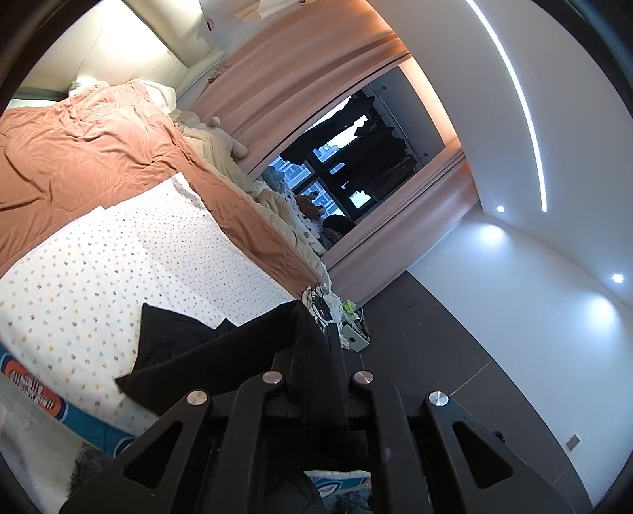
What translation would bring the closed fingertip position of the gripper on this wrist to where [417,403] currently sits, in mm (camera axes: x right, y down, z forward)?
(35, 11, -64)

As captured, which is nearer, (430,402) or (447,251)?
(430,402)

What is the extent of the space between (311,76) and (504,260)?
2.216 meters

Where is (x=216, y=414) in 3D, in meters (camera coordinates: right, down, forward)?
(-0.031, 0.046, 0.062)

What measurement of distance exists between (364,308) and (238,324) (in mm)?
1924

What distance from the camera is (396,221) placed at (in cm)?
200.2

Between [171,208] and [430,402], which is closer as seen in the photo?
[430,402]

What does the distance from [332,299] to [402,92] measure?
2066mm

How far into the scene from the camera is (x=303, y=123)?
151.9 centimetres

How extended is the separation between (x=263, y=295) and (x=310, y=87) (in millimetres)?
1514

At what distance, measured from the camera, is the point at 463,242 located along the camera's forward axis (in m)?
2.145

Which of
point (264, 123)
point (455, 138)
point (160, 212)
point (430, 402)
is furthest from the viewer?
point (455, 138)

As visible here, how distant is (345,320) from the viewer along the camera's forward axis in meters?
1.878

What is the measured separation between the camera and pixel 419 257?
233.2 centimetres

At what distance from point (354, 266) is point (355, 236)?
290mm

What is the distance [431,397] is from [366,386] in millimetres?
23

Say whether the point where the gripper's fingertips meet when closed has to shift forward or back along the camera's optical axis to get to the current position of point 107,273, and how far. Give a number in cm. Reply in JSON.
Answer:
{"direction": "forward", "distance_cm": 19.2}

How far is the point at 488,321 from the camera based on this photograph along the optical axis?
150.1 cm

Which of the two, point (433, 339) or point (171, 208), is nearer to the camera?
point (171, 208)

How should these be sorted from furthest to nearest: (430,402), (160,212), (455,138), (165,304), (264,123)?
(455,138) → (264,123) → (160,212) → (165,304) → (430,402)

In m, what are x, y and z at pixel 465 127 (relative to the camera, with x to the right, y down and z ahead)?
(1.236, -1.148, 1.458)

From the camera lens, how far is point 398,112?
6.853 ft

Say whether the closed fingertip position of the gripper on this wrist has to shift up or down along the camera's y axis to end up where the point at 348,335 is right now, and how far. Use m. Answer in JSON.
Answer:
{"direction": "down", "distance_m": 0.522}

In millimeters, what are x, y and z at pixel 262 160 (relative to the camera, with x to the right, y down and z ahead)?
(-373, -765, 1585)

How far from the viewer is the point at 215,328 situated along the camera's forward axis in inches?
20.40

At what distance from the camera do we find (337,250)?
1.991m

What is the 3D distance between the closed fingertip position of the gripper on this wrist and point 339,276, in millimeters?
2011
